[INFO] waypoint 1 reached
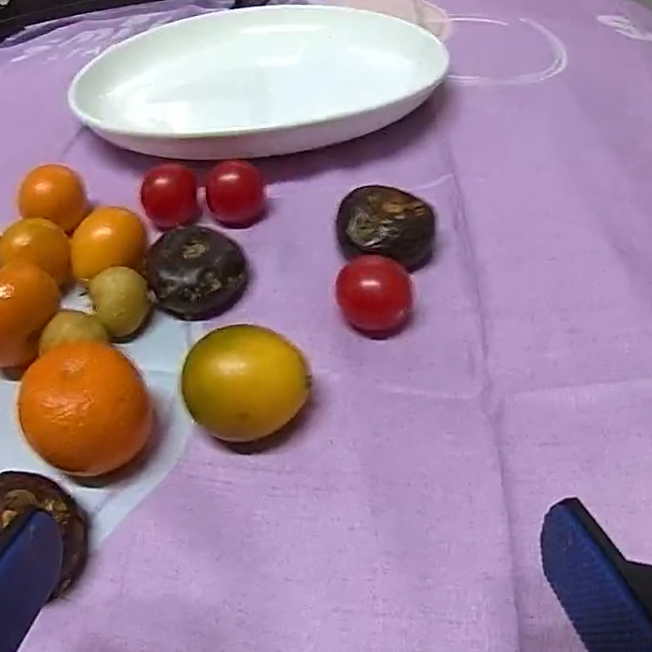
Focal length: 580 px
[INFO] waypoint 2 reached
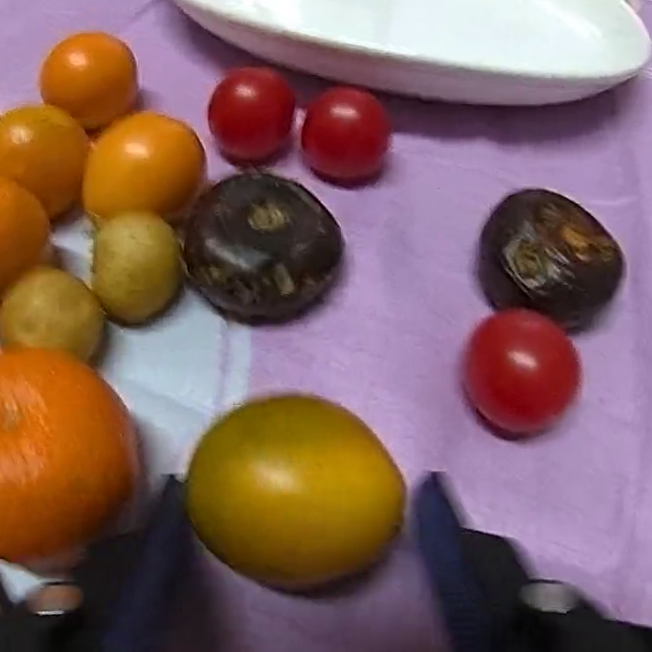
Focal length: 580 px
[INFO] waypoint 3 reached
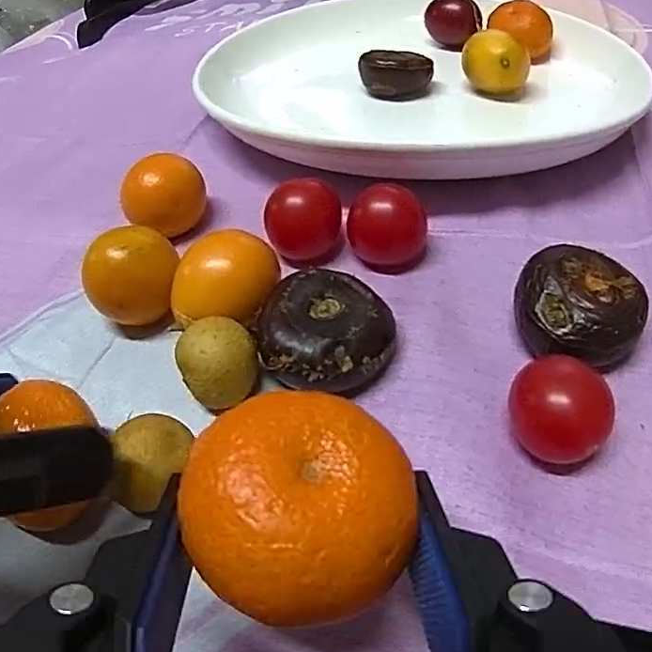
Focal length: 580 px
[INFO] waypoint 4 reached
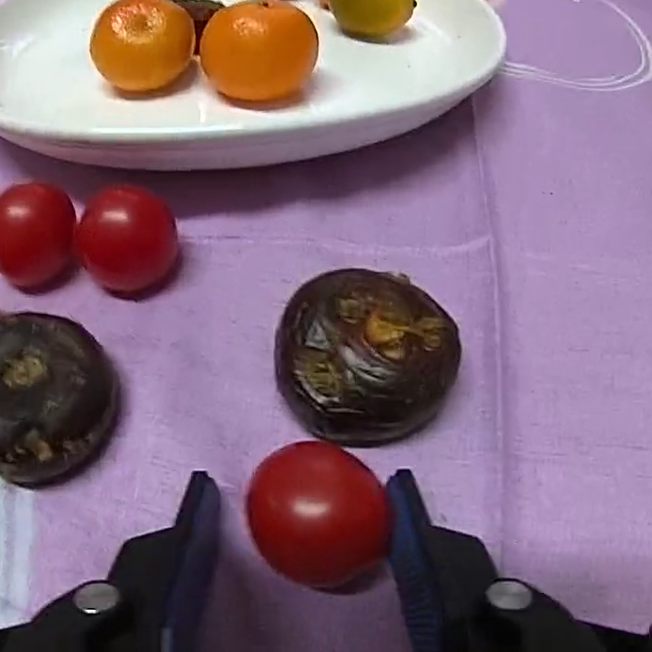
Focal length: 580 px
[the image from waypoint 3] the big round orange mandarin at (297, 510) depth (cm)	9
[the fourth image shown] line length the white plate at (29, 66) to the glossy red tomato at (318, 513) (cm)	25
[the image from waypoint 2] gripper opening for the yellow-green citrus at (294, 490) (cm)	4
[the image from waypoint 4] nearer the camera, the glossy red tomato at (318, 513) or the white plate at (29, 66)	glossy red tomato
